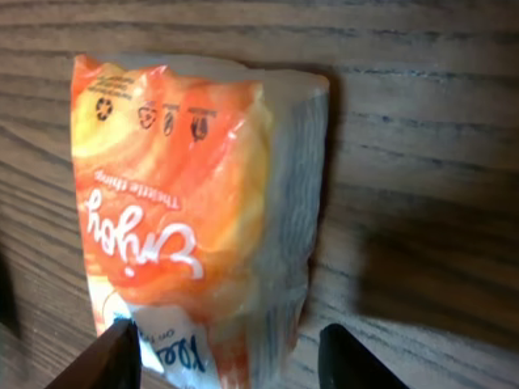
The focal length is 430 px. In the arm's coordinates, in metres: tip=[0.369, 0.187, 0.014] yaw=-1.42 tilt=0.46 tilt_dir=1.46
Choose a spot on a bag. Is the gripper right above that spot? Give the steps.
Bag: at (198, 130)
Spot straight below the gripper: (239, 344)
Gap right in the picture ≈ -0.005 m
Gap up in the picture ≈ 0.048 m
Picture right, in the arm's axes = (cos(yaw), sin(yaw)) = (cos(-1.42), sin(-1.42)) = (0.150, -0.989)
Picture up, in the arm's axes = (-sin(yaw), cos(yaw)) = (0.989, 0.150)
Move = gap right × picture right + gap up × picture up = -0.005 × (0.150, -0.989) + 0.048 × (0.989, 0.150) = (0.047, 0.012) m
New position = tip + move = (0.369, 0.187) + (0.047, 0.012) = (0.416, 0.199) m
Distance to move = √(0.047² + 0.012²) = 0.049 m
Lined up (within 0.02 m)? 0.049 ≥ 0.02, so no
